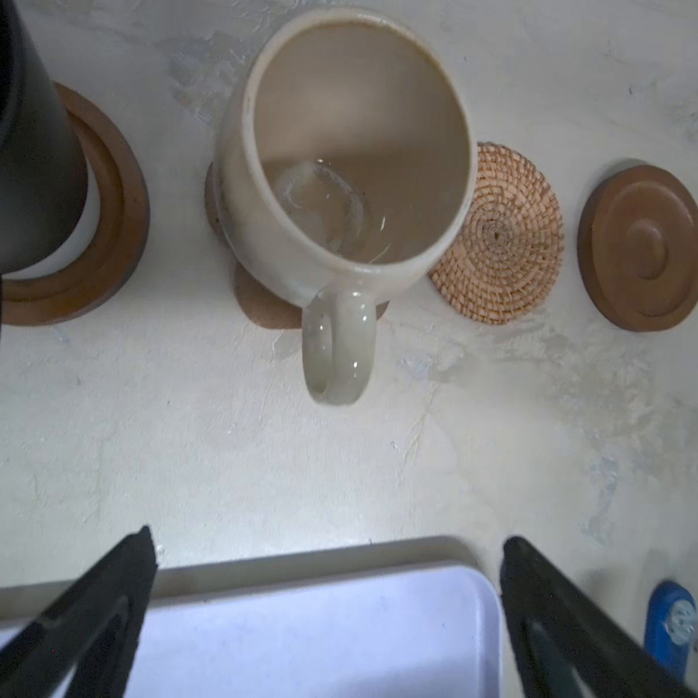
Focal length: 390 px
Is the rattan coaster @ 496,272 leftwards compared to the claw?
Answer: no
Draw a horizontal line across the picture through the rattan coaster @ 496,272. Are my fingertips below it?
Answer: Yes.
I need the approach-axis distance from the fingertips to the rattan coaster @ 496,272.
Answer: 0.177 m forward.
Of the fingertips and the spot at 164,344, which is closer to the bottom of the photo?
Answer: The fingertips are nearer the bottom of the photo than the spot at 164,344.
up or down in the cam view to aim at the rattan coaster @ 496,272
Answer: It has to go up to point at the rattan coaster @ 496,272.
